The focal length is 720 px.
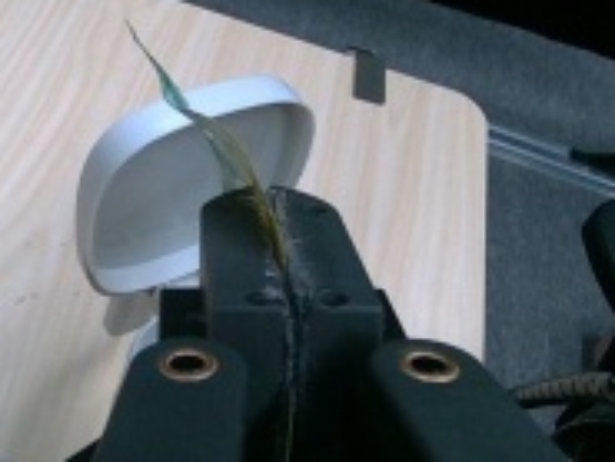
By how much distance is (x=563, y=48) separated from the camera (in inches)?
69.51

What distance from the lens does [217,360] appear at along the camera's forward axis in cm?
7.2

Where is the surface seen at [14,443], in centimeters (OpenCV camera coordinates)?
(-12.4, 9.0, 29.4)

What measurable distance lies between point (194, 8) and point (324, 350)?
0.446m

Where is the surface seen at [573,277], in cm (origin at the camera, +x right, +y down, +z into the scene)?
(46.2, 8.0, 135.9)

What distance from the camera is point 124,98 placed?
0.423m

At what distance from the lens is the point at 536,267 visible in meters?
1.346

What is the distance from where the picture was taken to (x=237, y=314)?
0.083 metres

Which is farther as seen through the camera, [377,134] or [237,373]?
[377,134]

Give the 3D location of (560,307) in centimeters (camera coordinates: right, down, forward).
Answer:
(42.3, 12.9, 131.0)

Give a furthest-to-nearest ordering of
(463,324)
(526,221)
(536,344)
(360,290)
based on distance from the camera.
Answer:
(526,221) > (536,344) > (463,324) > (360,290)

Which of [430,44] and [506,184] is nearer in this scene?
[506,184]

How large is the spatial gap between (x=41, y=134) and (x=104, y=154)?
0.759 feet

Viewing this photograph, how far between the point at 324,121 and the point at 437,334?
15.2 centimetres

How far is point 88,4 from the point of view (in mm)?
460

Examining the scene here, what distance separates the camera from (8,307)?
0.326 metres

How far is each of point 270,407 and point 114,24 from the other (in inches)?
16.56

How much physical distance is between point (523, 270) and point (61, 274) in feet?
3.627

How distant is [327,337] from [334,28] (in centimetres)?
153.5

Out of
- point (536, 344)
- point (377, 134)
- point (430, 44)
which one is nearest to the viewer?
point (377, 134)

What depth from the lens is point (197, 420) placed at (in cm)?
6.4

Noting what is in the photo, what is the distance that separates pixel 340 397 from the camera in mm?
85
